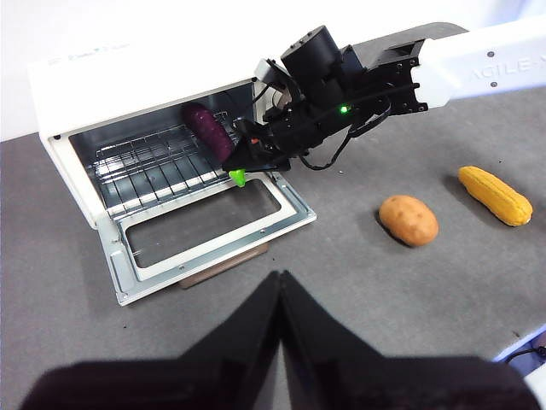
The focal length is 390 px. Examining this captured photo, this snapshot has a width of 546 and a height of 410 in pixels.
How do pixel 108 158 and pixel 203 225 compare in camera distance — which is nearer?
pixel 203 225

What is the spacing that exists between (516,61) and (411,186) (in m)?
0.323

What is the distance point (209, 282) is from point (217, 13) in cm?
59.3

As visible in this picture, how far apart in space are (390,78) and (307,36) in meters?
0.103

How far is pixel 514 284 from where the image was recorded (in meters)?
0.537

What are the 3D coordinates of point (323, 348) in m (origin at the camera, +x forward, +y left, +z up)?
(0.080, -0.009, -0.030)

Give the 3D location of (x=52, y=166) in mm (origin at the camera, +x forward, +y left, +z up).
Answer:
(727, 424, 73)

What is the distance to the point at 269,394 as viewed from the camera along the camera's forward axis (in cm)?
9.8

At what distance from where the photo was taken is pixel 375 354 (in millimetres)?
78

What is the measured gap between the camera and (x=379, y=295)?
0.528 m

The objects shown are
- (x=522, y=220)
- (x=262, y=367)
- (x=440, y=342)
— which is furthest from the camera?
(x=522, y=220)

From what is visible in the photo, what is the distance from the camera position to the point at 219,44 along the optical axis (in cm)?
60.6

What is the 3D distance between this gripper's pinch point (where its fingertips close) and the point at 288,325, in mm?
25

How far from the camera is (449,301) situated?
521 millimetres

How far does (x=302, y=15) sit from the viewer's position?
928mm

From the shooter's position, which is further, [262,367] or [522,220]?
[522,220]

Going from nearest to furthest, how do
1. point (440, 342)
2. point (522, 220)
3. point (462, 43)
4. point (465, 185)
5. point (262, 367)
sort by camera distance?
point (262, 367)
point (462, 43)
point (440, 342)
point (522, 220)
point (465, 185)

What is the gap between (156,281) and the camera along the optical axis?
1.627 ft

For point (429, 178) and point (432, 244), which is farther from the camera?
point (429, 178)

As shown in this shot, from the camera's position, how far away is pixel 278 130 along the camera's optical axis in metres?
0.514

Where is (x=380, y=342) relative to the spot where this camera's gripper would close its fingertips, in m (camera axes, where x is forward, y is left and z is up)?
(0.362, -0.125, -0.142)

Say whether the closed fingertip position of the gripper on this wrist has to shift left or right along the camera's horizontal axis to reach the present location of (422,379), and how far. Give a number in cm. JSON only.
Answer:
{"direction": "right", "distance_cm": 1.8}

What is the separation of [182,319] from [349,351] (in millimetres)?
471

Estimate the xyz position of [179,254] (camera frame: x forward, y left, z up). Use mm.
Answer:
(585, 151, -73)

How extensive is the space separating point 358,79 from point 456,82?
0.333 ft

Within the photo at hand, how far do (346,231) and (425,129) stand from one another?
0.321 metres

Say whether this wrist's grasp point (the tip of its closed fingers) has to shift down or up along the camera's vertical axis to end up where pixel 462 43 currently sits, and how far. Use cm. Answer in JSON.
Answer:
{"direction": "up", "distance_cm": 18.9}
